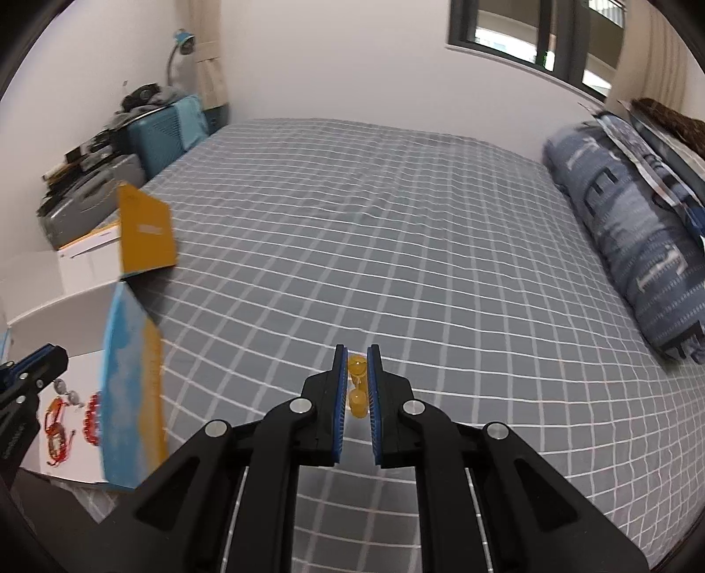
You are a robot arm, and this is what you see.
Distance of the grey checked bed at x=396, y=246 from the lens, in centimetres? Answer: Depth: 50.8 centimetres.
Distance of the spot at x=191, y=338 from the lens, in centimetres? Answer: Depth: 32.3 centimetres.
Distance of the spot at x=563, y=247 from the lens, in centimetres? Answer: Depth: 55.5 centimetres.
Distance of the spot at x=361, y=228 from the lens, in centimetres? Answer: Depth: 54.4 centimetres.
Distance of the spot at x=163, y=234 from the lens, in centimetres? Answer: Depth: 37.6 centimetres.
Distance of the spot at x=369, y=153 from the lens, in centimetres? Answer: Depth: 81.2 centimetres.
